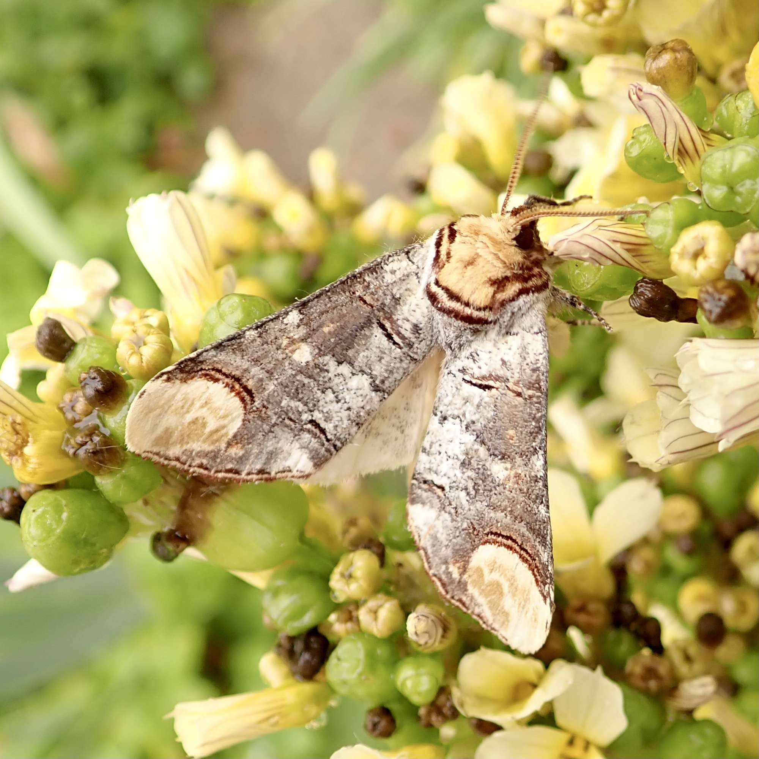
(1) Say the depth of the moth at 399,403. Report lengths in centimetres.
Solution: 10.2
(2) How far is the dark brown seed pod at 661,302 to the moth at 399,403 in centimetres?
Solution: 2.5
(3) Check: the yellow flower at 177,260 nearer than 20 centimetres to camera? (Y/N)
Solution: Y
